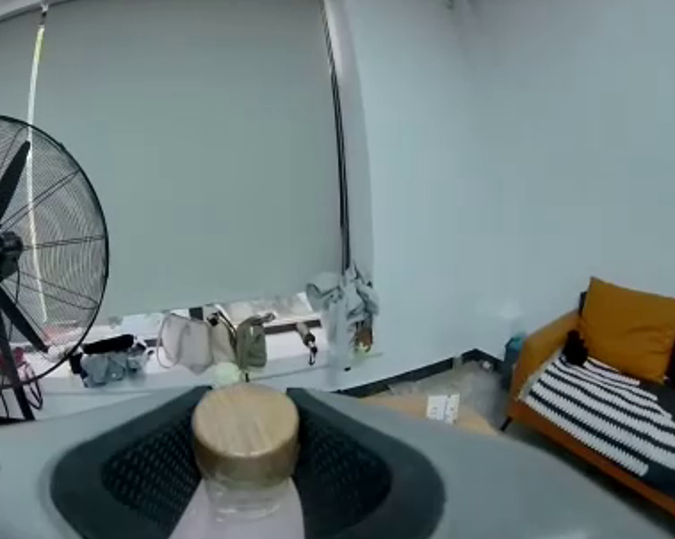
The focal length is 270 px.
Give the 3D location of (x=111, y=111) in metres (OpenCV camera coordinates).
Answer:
(-1.060, -0.810, 0.894)

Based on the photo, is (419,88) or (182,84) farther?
(419,88)

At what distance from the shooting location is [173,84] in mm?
1021

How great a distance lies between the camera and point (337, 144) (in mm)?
1508

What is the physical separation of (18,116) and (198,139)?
1031 millimetres

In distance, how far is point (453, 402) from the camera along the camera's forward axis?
28.19 inches

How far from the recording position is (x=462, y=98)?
159.4 centimetres

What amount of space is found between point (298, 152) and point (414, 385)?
5.187 feet

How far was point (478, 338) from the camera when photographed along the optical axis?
196.7 centimetres

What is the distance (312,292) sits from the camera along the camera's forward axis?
1.428 meters

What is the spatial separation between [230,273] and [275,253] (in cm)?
26.6

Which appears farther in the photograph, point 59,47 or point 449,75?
point 449,75

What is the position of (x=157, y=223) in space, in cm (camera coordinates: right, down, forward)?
(-86.9, -23.2, 111.1)

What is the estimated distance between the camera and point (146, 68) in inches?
36.80

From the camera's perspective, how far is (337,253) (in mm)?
1629

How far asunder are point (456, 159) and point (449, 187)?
0.192 m

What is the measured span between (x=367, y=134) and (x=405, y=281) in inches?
31.60

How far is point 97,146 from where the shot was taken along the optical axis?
0.892 metres

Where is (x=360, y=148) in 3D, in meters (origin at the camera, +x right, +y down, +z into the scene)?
(0.143, -0.629, 1.382)

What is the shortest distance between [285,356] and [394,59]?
5.652 feet

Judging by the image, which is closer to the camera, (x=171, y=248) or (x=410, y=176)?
(x=171, y=248)
